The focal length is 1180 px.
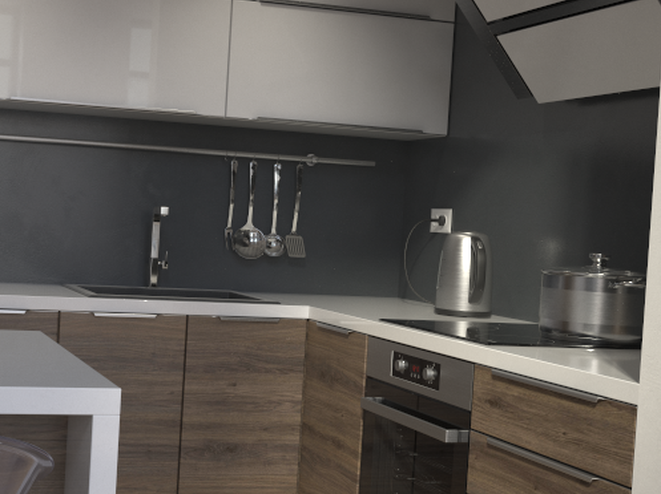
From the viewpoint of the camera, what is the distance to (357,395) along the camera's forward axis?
134 inches

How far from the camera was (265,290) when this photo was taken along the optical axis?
4353mm

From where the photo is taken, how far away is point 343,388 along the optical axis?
349 centimetres

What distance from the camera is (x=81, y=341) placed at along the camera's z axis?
3.50 metres

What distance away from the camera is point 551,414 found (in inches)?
98.7

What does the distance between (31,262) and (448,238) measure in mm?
1428

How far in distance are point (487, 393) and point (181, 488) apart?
128cm

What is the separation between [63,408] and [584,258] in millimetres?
2104

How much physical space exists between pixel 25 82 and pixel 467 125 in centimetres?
151

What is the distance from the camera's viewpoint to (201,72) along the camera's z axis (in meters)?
3.90

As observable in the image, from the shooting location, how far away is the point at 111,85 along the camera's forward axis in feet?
12.4

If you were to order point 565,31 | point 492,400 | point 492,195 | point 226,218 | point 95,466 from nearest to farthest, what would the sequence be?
point 95,466
point 492,400
point 565,31
point 492,195
point 226,218

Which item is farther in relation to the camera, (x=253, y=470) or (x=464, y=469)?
(x=253, y=470)

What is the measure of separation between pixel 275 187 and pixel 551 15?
4.50 feet

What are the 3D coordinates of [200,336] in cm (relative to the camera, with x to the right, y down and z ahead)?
(-40, 28, 364)

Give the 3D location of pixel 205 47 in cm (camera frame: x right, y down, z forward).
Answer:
(-41, -66, 390)

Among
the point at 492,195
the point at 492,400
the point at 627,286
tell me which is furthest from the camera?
the point at 492,195

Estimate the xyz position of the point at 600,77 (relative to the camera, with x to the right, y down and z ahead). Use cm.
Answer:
(72, -45, 327)

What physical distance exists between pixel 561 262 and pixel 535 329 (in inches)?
13.1

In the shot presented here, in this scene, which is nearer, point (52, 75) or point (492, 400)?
point (492, 400)

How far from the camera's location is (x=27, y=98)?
367 centimetres

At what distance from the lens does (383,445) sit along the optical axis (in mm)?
3229
